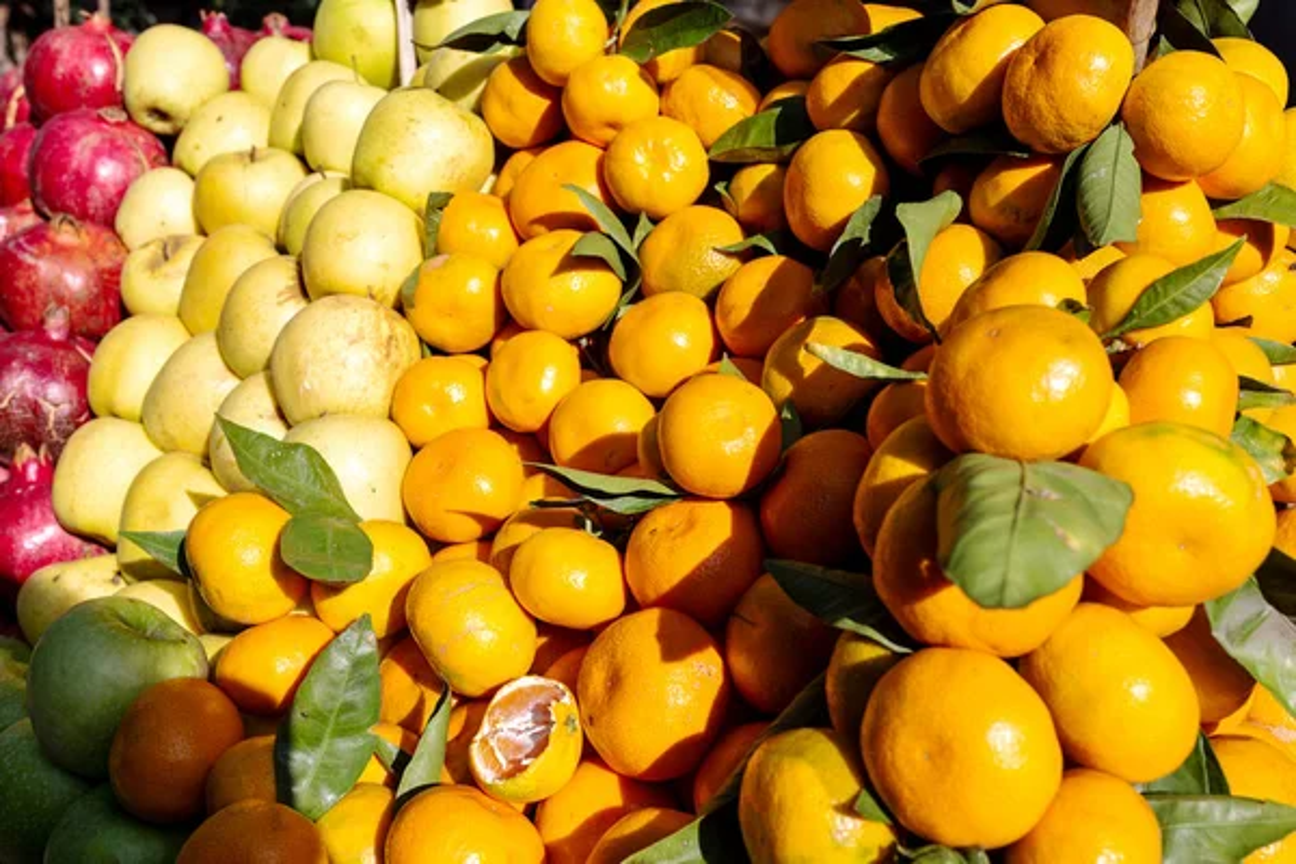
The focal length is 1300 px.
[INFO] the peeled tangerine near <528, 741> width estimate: 5 cm
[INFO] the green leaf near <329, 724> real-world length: 9 cm
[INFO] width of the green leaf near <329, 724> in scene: 4 cm
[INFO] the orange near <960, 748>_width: 6 cm
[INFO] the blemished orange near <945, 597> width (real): 6 cm
